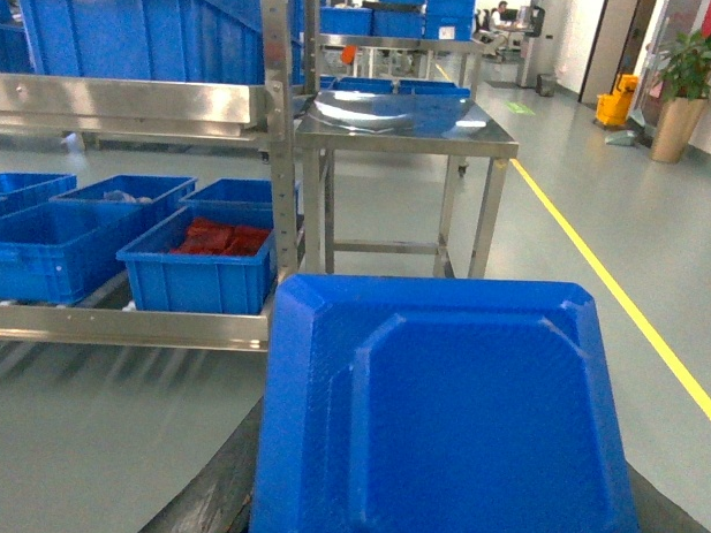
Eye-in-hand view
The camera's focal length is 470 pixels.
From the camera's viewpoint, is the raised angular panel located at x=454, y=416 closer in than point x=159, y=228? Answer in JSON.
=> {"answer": true}
